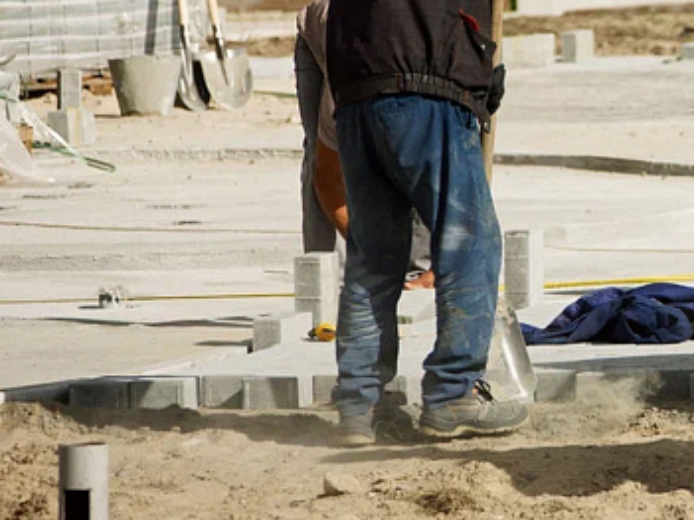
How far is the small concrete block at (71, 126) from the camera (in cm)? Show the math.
Endpoints: (46, 122), (95, 123)
Physical size ≈ 34.1 cm
Apparent size = √((95 - 46)² + (123 - 122)²) = 49 px
Focal length ≈ 4720 px
Distance = focal length × physical size / apparent size = 4720 × 34.1 / 49 = 3284.7 cm
